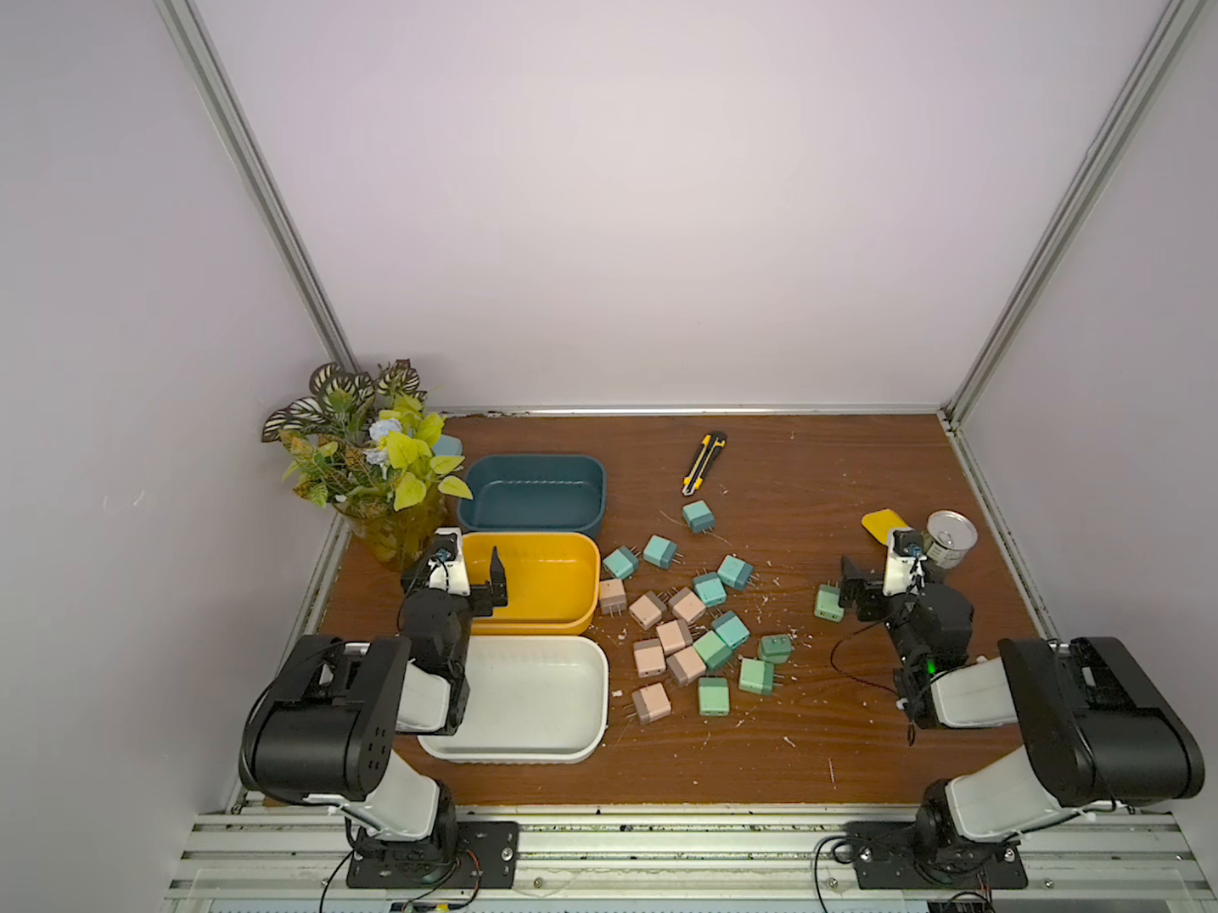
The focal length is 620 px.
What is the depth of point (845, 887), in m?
0.730
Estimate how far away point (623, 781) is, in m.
0.806
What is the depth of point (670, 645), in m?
0.900
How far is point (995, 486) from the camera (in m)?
1.161
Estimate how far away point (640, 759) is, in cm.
82.2
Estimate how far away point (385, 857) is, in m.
0.689
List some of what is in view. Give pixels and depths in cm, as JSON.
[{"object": "yellow black utility knife", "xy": [711, 445], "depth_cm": 115.6}, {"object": "teal storage bin", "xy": [507, 491], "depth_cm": 110.5}, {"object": "teal plug", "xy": [699, 516], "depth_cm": 104.4}, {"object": "potted green plant", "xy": [374, 451], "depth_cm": 82.6}]
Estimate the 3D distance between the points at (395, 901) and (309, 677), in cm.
41.3
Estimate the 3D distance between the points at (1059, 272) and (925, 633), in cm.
65.6
